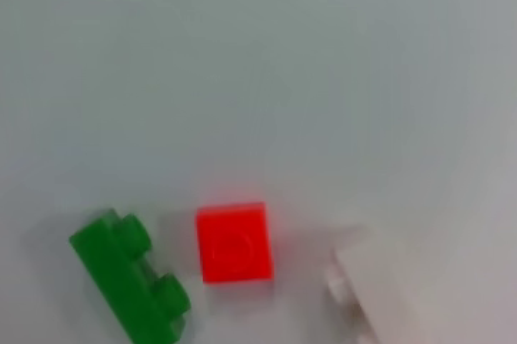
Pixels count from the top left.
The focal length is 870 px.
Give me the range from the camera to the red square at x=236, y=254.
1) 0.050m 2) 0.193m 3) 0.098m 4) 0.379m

2)

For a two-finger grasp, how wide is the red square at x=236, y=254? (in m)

0.015m

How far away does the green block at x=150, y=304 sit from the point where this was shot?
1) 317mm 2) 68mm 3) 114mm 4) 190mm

4)

